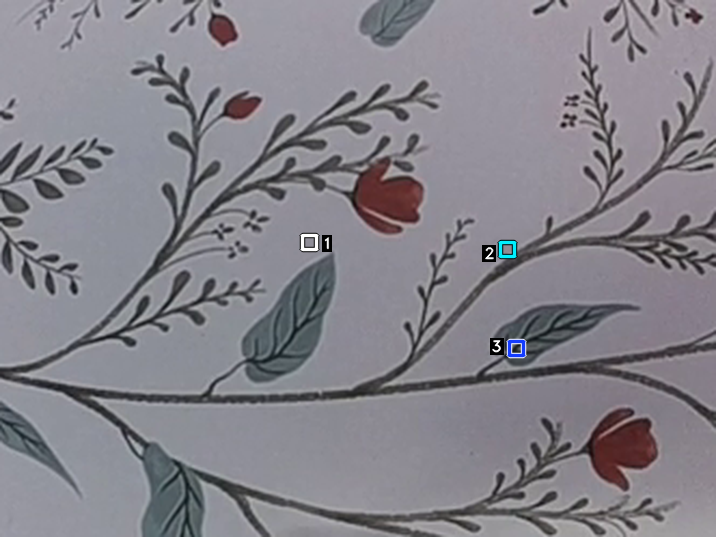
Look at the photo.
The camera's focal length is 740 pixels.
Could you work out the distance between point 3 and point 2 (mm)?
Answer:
21 mm
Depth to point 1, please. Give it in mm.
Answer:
163 mm
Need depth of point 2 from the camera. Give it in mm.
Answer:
157 mm
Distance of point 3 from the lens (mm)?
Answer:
152 mm
